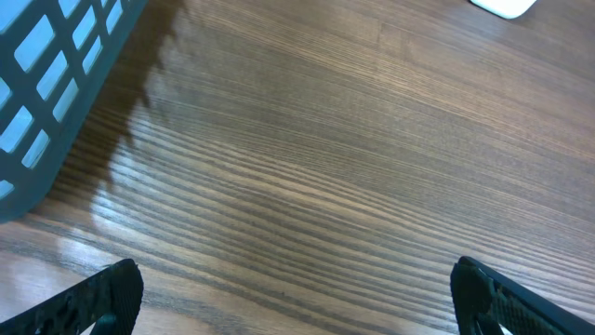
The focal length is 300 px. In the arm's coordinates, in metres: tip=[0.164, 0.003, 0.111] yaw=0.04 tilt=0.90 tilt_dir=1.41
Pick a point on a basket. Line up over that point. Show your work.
Basket: at (62, 35)
Going straight down, the gripper lands at: (249, 289)
Gap right in the picture ≈ -0.114 m
Gap up in the picture ≈ 0.115 m
Picture right, in the arm's axes = (cos(yaw), sin(yaw)) = (cos(0.04), sin(0.04)) = (0.999, 0.040)
Picture up, in the arm's axes = (-sin(yaw), cos(yaw)) = (-0.040, 0.999)
Move = gap right * picture right + gap up * picture up = -0.114 * (0.999, 0.040) + 0.115 * (-0.040, 0.999) = (-0.118, 0.110) m
Target = tip + move = (0.164, 0.003) + (-0.118, 0.110) = (0.046, 0.113) m
Distance to move = sqrt((-0.118)^2 + 0.110^2) = 0.161 m
Lined up before the move (within 0.02 m)? 0.161 >= 0.02, so no
